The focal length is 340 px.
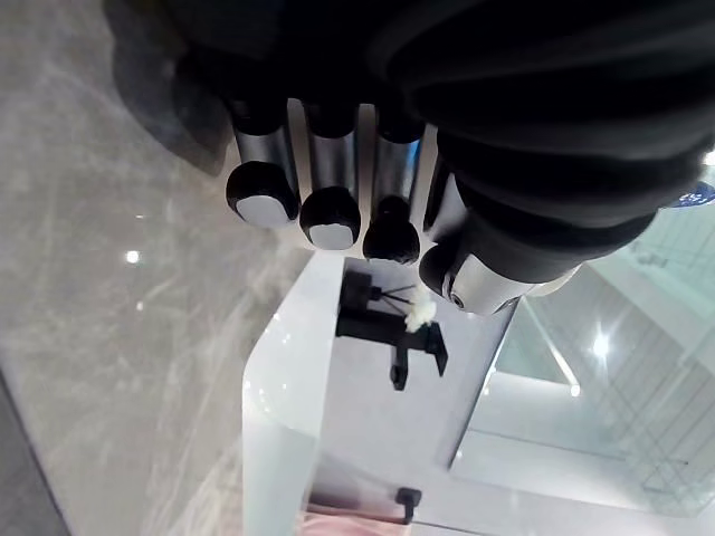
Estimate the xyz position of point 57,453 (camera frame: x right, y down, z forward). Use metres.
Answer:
(-0.073, 0.041, 0.078)

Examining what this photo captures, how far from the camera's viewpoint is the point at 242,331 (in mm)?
160

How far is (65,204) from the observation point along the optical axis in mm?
67

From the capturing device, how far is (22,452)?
0.230ft

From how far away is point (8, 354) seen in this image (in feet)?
0.21

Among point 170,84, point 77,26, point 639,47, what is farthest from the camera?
point 170,84

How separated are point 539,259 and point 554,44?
0.04 metres

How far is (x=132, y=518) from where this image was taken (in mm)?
113

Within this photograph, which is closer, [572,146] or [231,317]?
[572,146]

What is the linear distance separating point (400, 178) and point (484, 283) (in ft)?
0.14

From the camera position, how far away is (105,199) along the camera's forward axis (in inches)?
2.99

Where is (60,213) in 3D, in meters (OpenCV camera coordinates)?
(-0.061, -0.013, 0.067)

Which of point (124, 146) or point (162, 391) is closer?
point (124, 146)

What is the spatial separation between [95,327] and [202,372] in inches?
2.26

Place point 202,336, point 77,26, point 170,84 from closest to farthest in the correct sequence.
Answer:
point 77,26, point 170,84, point 202,336

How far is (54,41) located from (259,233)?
0.324 feet

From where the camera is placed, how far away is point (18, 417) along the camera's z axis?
68 millimetres

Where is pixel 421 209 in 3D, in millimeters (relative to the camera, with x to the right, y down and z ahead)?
(22, -28, 135)

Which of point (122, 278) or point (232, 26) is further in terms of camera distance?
point (122, 278)

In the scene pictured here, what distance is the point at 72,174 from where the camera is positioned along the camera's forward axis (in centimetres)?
6.7

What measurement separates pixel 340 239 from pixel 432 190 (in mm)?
33

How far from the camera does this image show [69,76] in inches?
2.44

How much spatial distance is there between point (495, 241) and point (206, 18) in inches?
2.79
